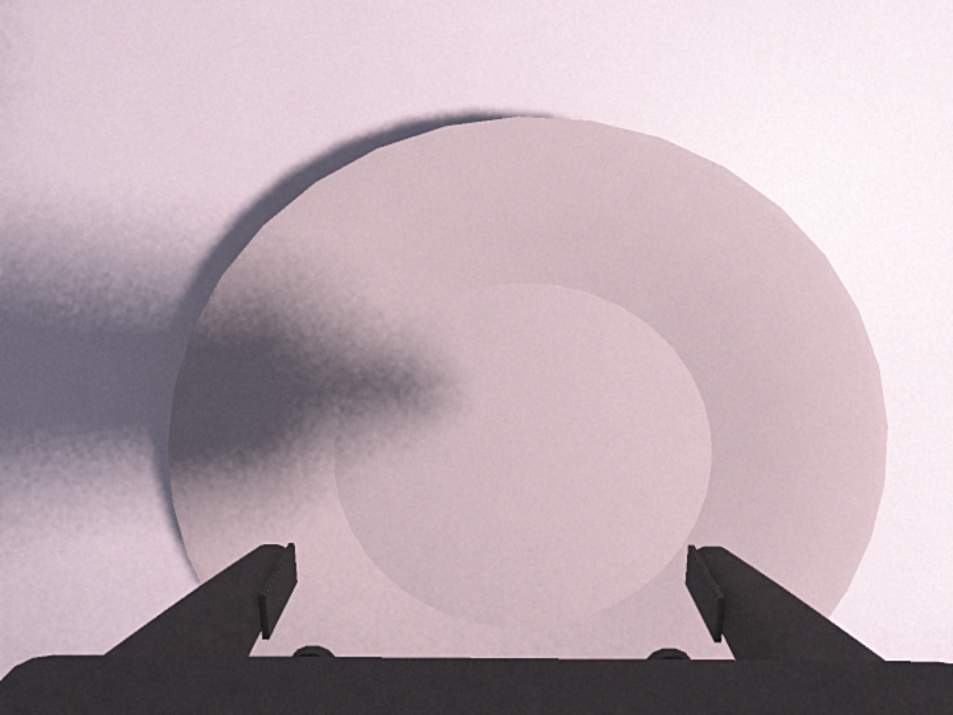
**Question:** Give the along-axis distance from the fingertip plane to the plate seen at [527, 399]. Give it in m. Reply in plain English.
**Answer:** Projected onto the approach axis, the distance from the fingertips to the plate comes to 0.090 metres.

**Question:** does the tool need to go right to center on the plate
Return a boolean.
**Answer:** true

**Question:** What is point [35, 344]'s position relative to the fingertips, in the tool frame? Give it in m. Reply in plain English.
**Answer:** The three-part move needed to put the fingertips on point [35, 344] is 0.137 metres left, 0.017 metres up and 0.092 metres forward.

